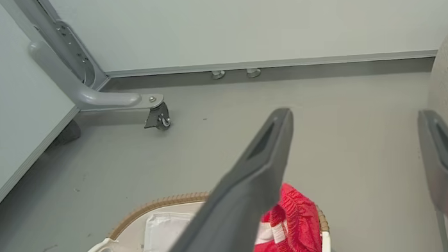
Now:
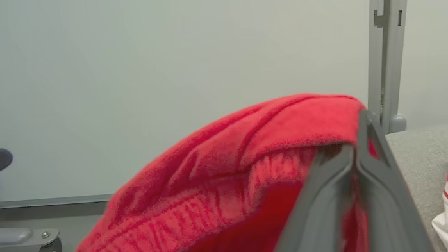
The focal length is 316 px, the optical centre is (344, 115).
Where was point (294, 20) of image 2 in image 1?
out of view
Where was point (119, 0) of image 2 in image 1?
out of view
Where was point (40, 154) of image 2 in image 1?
[134, 22]
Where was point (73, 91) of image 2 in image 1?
out of view
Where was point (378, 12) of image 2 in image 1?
out of view
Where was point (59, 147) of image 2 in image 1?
[150, 15]
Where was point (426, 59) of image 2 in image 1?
out of view
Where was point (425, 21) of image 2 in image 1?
out of view
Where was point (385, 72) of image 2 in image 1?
out of view
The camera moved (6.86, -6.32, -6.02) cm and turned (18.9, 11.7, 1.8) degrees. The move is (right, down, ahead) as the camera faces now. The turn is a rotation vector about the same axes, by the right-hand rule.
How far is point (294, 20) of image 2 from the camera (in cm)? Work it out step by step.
Same point in image 1: out of view, so can't triangulate
Depth ≈ 69.2 cm
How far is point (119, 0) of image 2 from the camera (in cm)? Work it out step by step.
Same point in image 1: out of view, so can't triangulate
Depth ≈ 62.9 cm
